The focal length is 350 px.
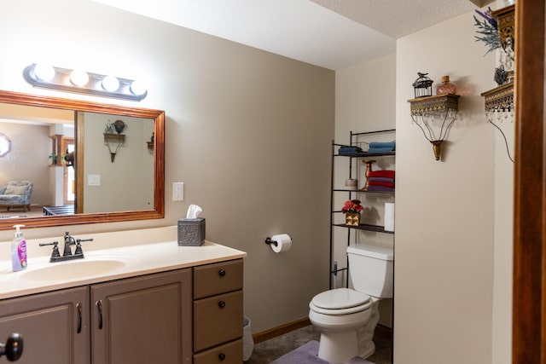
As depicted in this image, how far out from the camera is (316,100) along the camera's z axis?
3.16m

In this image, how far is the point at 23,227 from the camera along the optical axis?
1.83 meters

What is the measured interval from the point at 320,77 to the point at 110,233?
7.18 feet

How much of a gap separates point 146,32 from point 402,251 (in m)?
2.09

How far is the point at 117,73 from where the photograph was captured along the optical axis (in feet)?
6.95

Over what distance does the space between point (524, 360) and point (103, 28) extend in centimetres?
239

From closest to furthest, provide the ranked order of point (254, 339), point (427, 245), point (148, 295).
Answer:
point (148, 295) < point (427, 245) < point (254, 339)

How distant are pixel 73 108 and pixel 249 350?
1911mm

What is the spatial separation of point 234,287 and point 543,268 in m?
1.69

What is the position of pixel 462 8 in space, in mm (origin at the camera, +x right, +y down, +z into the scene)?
(933, -855, 1711)

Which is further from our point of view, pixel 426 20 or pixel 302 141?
pixel 302 141

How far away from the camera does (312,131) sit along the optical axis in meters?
3.13

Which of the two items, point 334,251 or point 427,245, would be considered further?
point 334,251

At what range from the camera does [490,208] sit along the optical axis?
5.53 ft

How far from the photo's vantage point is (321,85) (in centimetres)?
319

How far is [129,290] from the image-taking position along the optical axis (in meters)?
1.59

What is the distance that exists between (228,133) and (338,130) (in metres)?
1.17

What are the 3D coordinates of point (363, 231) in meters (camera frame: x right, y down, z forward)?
(0.79, 0.43, 3.04)

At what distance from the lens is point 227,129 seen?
2.61 meters

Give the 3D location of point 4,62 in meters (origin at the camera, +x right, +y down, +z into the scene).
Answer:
(-1.37, -0.61, 1.78)

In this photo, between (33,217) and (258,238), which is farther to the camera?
(258,238)

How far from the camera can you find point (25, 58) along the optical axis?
1.84 m

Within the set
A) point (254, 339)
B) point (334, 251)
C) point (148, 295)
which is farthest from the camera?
point (334, 251)
